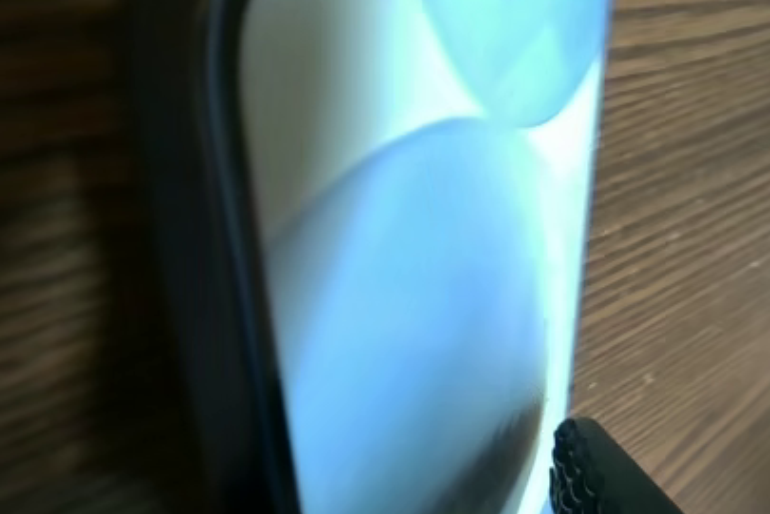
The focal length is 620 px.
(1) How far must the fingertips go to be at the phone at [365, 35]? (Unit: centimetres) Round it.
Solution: That's about 6 cm.
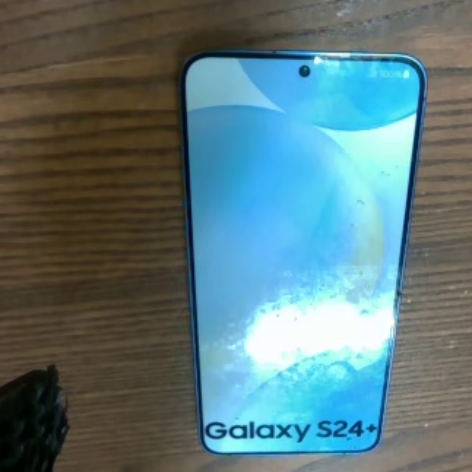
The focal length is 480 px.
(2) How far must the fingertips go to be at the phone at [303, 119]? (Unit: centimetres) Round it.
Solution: That's about 9 cm.
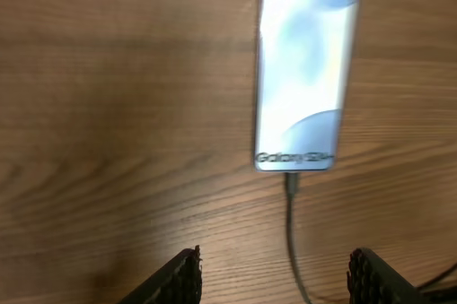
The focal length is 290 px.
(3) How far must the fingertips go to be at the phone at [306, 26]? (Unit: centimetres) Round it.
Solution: That's about 19 cm.
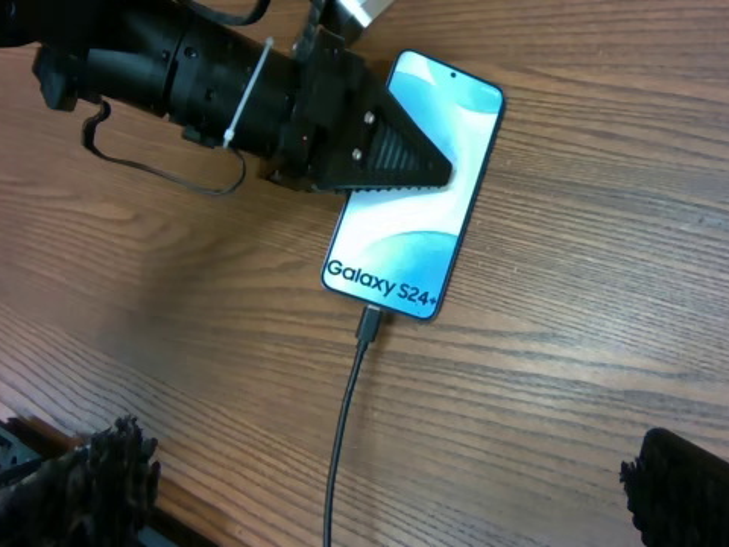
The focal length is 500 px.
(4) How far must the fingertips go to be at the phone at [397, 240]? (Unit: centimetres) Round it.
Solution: That's about 22 cm.
